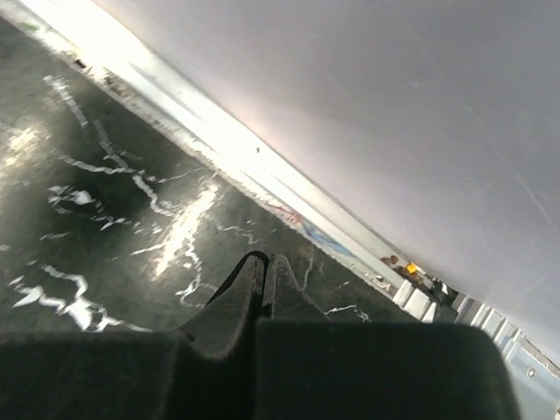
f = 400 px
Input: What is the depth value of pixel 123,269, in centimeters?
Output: About 22.6 cm from the camera.
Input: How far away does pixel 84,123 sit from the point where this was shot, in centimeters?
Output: Close to 20.4 cm.
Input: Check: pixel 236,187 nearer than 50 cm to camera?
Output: yes
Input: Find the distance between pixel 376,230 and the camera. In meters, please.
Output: 0.301 m or so.
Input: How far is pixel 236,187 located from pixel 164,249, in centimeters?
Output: Estimated: 5.6 cm.
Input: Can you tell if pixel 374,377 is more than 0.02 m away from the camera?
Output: yes
